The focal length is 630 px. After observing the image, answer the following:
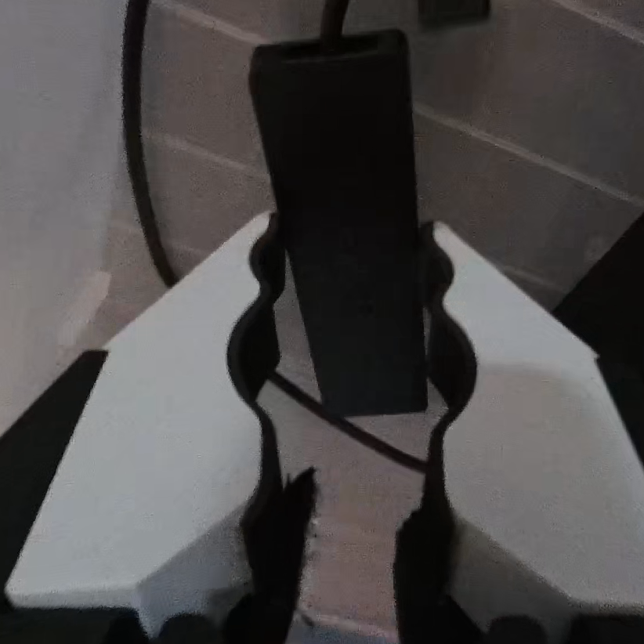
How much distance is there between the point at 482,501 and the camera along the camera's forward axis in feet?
0.239

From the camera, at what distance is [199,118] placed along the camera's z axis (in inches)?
6.11

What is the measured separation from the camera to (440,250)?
4.62 inches

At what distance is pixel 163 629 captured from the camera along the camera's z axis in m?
0.062

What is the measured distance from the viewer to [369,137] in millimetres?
118

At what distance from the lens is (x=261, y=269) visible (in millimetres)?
119

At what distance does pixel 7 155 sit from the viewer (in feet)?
0.558

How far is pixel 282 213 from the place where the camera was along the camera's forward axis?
132 millimetres

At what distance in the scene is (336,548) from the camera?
0.310 meters
